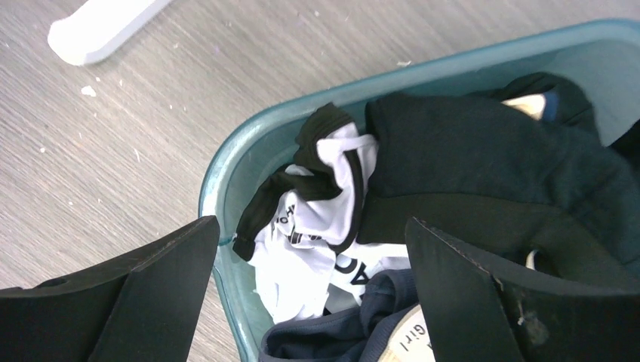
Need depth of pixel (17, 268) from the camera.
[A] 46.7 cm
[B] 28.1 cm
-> [B] 28.1 cm
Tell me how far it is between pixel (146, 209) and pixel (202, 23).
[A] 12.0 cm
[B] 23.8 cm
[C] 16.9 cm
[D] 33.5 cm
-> [C] 16.9 cm
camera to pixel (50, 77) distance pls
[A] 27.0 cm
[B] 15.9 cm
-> [A] 27.0 cm
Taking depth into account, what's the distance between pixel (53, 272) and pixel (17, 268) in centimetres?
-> 2.9 cm
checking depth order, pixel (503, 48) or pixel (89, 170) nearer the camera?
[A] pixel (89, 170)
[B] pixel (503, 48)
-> [B] pixel (503, 48)
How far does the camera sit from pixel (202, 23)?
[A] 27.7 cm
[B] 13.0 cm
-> [A] 27.7 cm
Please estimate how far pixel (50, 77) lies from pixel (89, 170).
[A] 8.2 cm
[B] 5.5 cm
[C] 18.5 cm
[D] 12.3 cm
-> [A] 8.2 cm
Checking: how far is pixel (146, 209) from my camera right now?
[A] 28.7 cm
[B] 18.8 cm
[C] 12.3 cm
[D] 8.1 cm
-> [A] 28.7 cm
